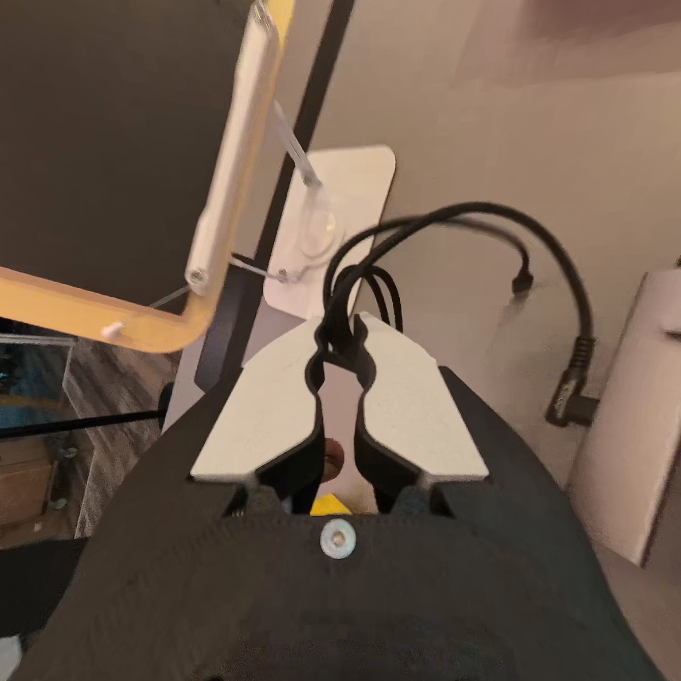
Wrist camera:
Distance, the chair located at (92,147) to the surface at (22,614)? I get 127.8cm.
What's the front-to-back distance from the surface at (511,459) to the chair located at (92,147), relative to the camera? The chair located at (92,147) is farther by 14.6cm.
What is the distance between the surface at (501,576) and the surface at (294,474), measured point to point? roughly 4.4cm
Depth to the surface at (501,576), please. Looks like 4.5cm.
What is the true 3D distance from the surface at (114,173) to the surface at (401,355)? Around 26.1cm, point to point.
